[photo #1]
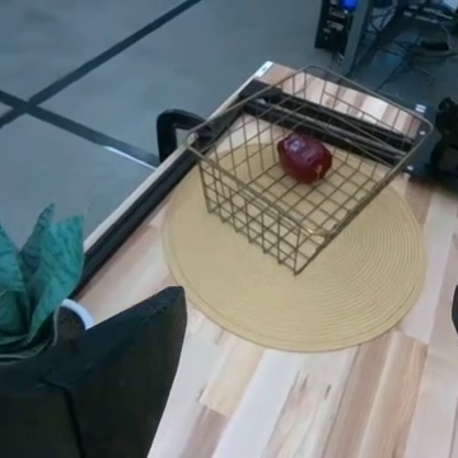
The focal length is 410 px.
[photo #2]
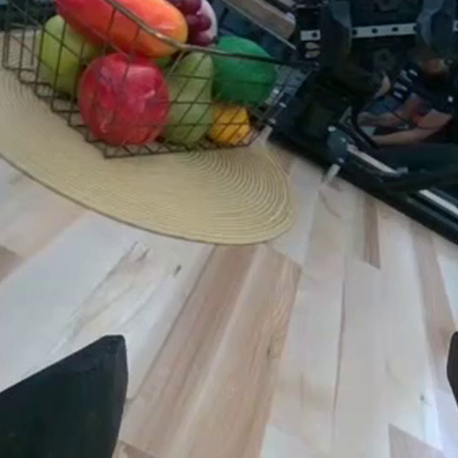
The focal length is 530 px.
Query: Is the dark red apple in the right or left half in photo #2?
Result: Left
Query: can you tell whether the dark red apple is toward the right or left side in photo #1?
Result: Right
